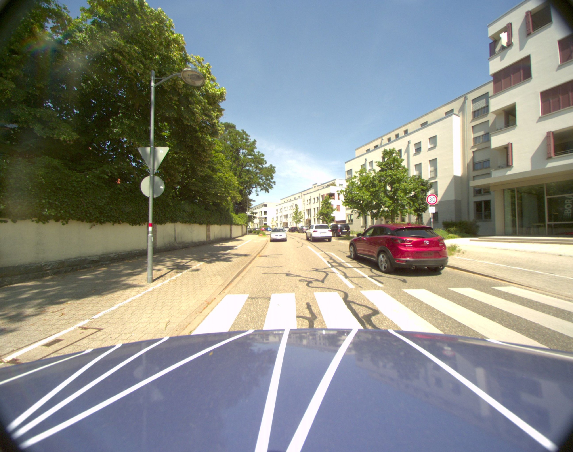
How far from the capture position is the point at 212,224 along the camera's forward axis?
1515 cm

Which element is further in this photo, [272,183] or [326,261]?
[272,183]

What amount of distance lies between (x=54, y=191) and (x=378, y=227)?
3425cm

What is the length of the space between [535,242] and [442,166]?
15844 millimetres

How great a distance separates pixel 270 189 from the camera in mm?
33997

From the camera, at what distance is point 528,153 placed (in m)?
13.7

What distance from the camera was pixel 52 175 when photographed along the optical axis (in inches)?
235

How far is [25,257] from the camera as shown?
5.44m

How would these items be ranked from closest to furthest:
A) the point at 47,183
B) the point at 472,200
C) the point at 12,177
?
the point at 12,177 → the point at 47,183 → the point at 472,200

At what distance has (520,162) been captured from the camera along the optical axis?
1407 centimetres

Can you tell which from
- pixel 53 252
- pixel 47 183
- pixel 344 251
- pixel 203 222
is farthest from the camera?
pixel 203 222

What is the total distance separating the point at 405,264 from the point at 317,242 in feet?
45.7

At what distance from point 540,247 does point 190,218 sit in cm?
1960

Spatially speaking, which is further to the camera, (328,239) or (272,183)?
(272,183)

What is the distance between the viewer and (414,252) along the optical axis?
4.96m

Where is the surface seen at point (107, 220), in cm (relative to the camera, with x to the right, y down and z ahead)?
(-652, -28, 727)

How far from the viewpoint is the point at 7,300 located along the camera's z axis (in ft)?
14.9

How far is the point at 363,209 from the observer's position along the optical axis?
18.3m

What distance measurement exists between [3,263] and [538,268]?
15.5 meters

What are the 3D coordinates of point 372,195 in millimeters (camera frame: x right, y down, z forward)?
(6570, -2505, 15616)

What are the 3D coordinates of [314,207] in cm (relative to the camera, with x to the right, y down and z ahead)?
(755, -569, 5580)

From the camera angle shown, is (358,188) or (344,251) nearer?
(344,251)

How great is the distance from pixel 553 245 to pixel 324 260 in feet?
40.7
